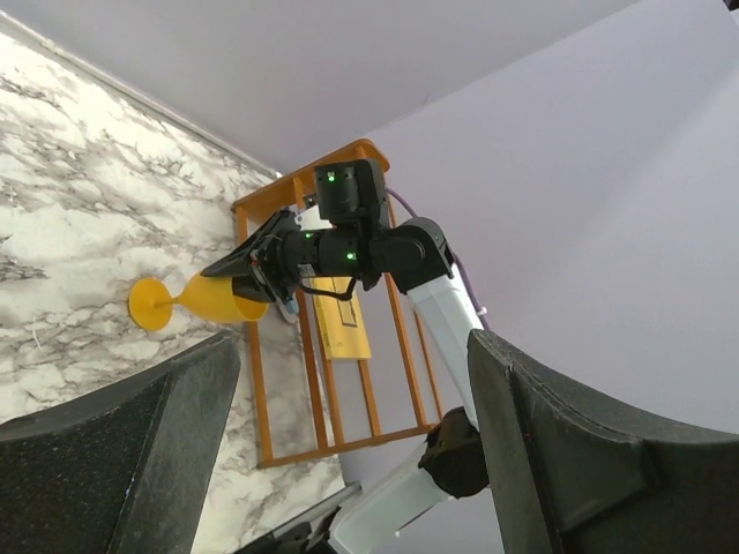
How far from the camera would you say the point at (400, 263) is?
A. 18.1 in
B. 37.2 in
A
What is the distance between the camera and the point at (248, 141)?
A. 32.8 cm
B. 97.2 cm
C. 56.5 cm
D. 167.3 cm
B
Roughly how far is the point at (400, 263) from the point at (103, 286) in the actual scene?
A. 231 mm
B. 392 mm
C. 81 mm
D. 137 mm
B
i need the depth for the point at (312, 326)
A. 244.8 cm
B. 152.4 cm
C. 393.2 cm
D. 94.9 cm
D
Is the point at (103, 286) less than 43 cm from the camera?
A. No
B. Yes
A
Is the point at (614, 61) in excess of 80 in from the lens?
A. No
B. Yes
A
